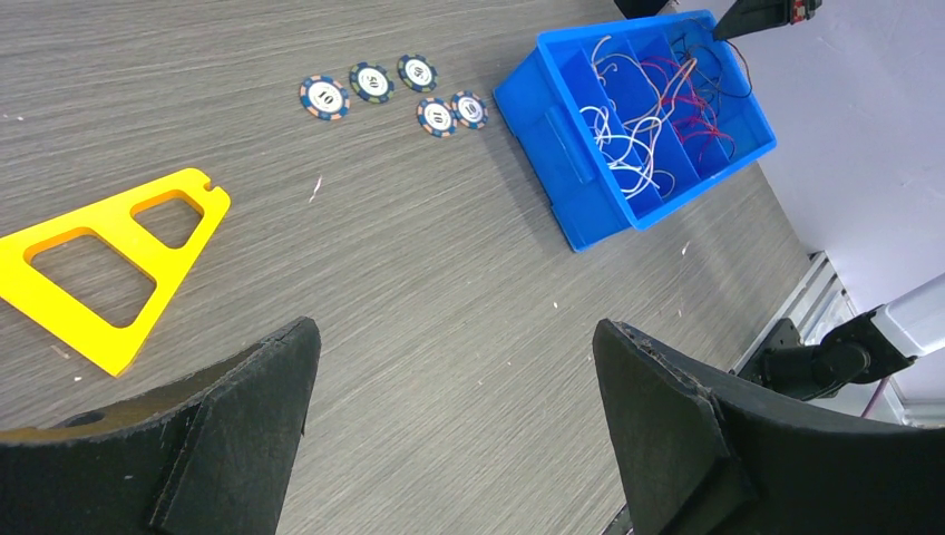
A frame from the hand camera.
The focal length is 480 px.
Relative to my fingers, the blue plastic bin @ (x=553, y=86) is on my right.
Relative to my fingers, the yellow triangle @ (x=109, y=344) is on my left.
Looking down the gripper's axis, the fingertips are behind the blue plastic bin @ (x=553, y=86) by 32.0 centimetres.
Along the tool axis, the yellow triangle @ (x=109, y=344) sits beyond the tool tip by 5.9 centimetres.
